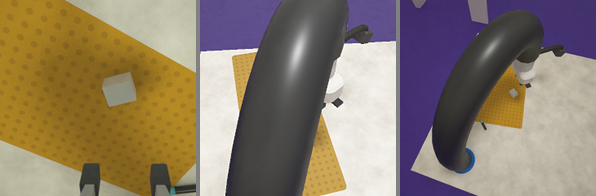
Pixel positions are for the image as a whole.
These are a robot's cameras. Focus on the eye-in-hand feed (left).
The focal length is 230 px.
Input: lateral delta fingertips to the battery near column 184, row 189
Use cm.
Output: 8.5 cm to the right
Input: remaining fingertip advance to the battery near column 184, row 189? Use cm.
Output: 12.6 cm
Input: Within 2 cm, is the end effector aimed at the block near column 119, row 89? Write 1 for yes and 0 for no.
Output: 1
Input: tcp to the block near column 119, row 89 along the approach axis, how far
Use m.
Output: 0.114 m
